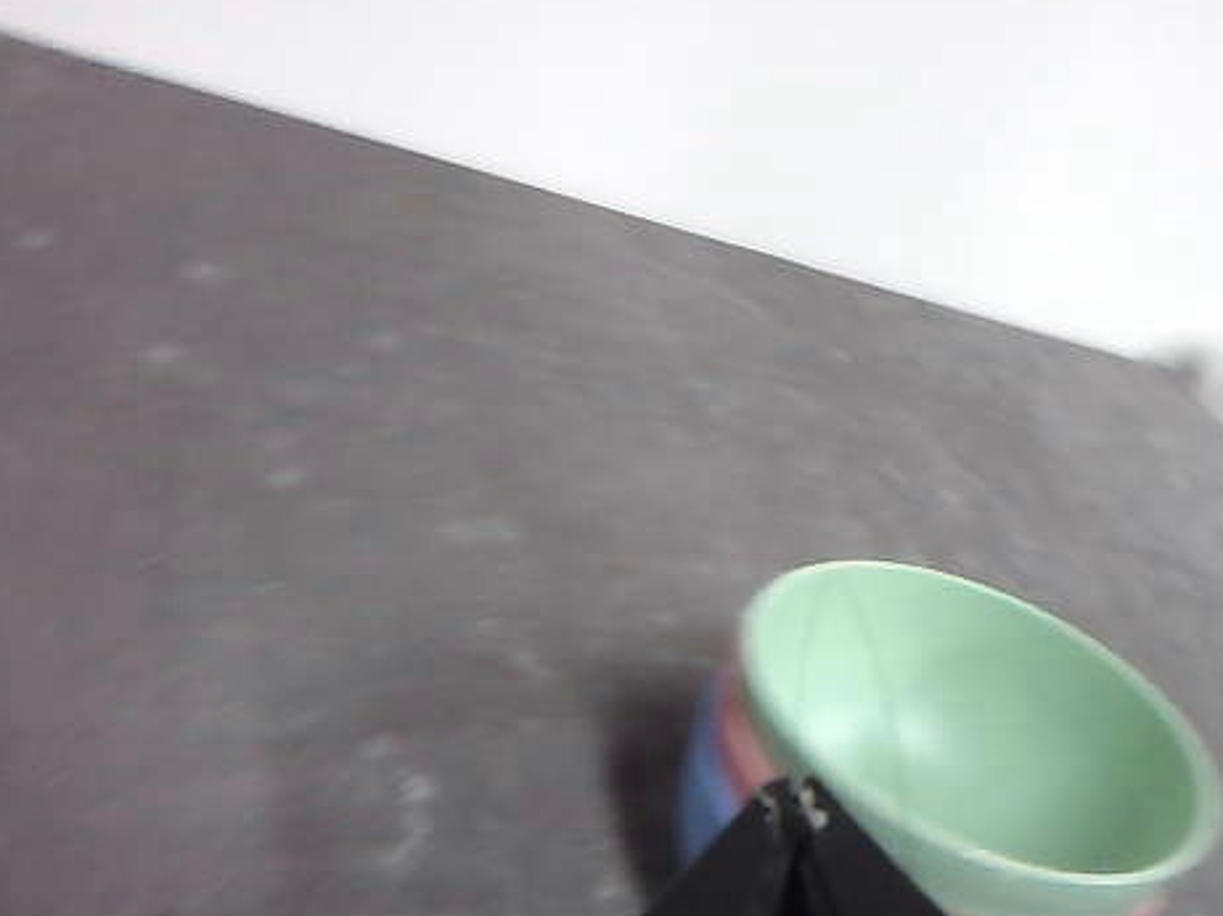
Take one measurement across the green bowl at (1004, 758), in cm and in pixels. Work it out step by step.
True size ~ 15.0 cm
Edges: (791, 572), (1156, 890)
Apparent size = sqrt((1156 - 791)**2 + (890 - 572)**2) = 484 px
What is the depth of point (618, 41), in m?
0.746
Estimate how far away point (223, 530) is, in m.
0.438
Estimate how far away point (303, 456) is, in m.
0.489
